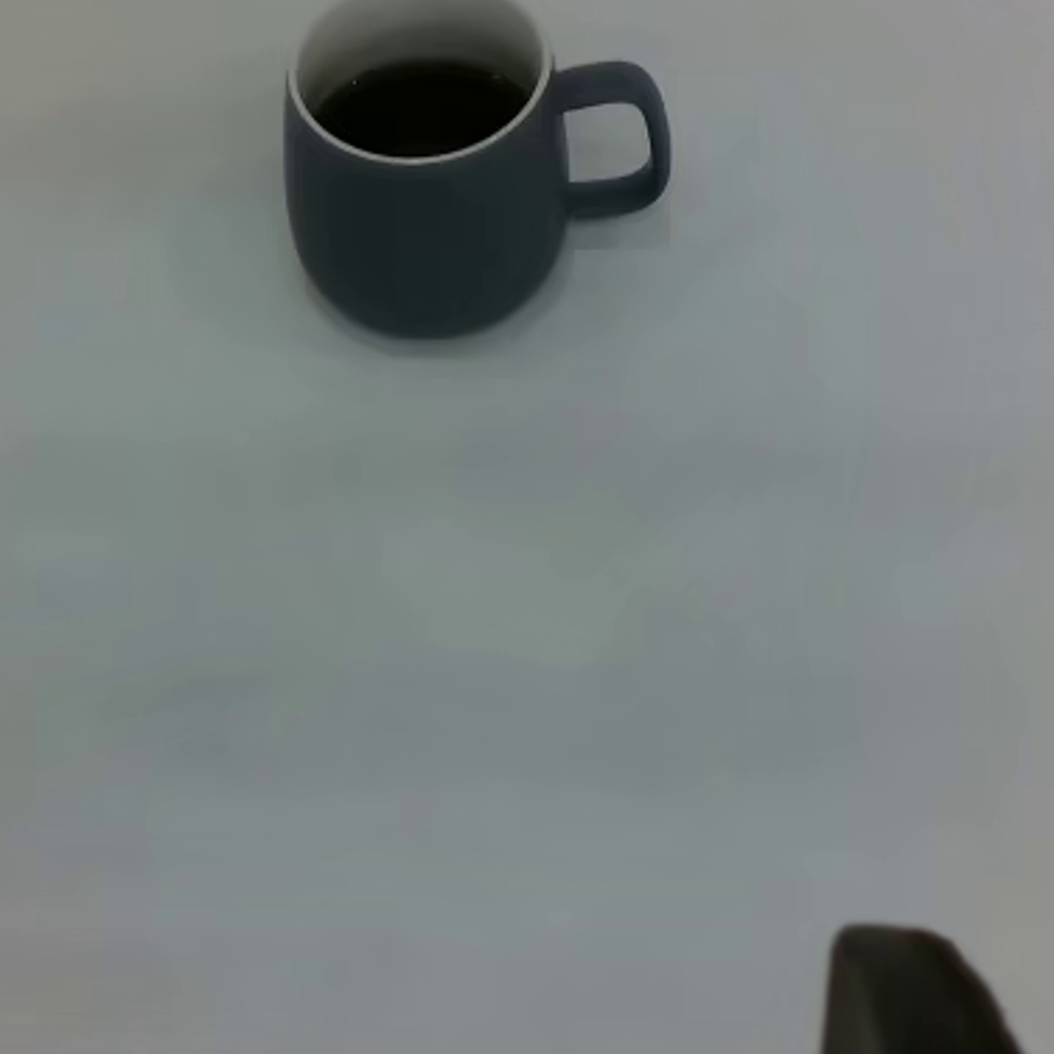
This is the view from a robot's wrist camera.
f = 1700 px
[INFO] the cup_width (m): 0.105
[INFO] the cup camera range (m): 0.526
